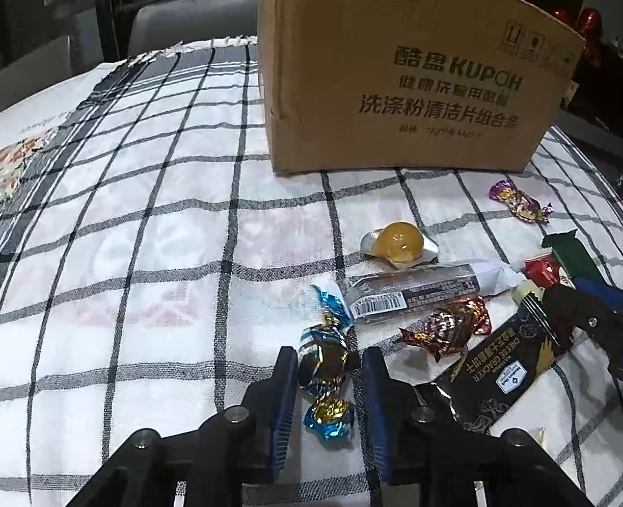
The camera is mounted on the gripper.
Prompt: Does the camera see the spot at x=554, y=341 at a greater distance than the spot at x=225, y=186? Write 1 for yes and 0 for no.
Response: 0

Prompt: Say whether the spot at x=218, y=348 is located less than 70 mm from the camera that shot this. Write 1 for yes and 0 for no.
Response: 0

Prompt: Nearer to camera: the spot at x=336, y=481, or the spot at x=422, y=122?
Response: The spot at x=336, y=481 is closest.

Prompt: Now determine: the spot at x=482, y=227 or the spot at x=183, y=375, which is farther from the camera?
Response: The spot at x=482, y=227, I'd say.

